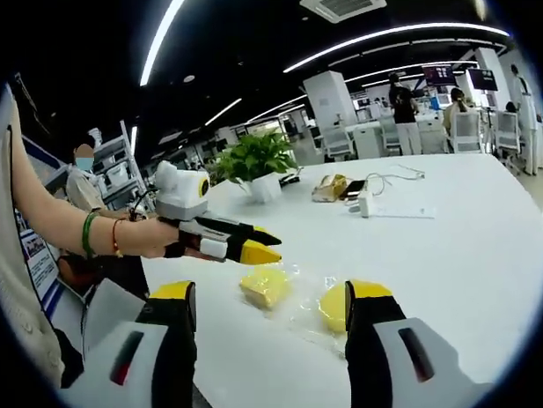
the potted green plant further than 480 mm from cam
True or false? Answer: true
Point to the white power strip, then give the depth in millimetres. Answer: (x=407, y=210), 422 mm
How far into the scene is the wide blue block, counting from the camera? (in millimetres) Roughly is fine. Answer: I don't see a wide blue block.
